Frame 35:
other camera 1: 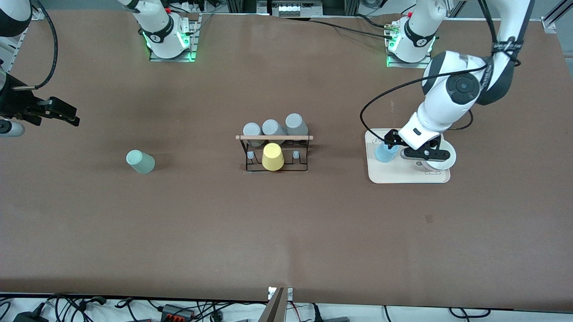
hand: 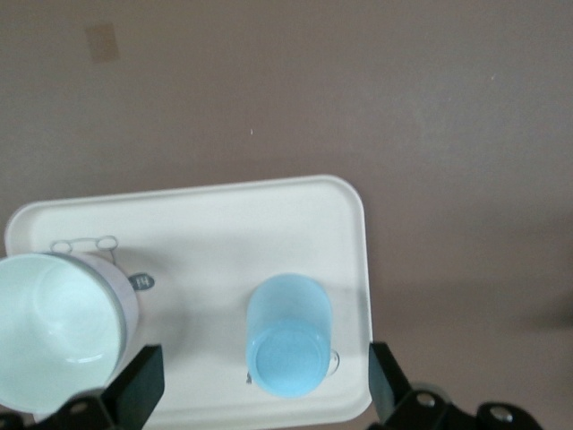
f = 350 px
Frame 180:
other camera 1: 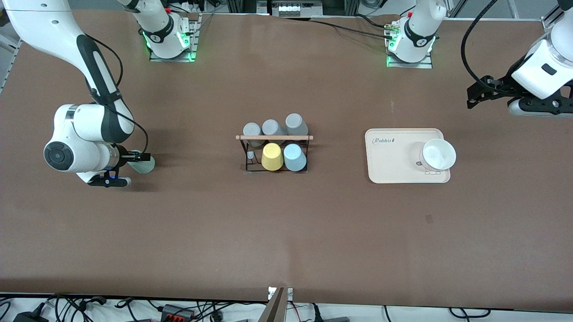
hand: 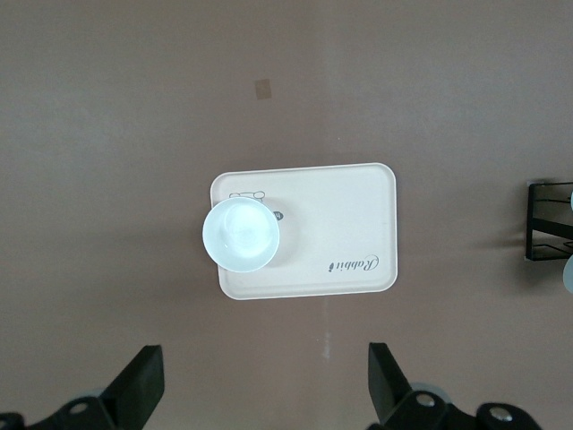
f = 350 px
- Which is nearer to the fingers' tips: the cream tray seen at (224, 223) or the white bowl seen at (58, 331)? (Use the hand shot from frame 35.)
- Between the white bowl seen at (58, 331) and the cream tray seen at (224, 223), the end-of-arm tool is nearest to the cream tray.
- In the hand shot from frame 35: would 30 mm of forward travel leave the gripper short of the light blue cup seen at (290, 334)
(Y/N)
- Y
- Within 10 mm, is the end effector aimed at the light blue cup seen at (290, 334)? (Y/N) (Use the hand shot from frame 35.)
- N
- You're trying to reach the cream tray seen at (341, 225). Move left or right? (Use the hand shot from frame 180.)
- To reach the cream tray seen at (341, 225), the hand has to go right.
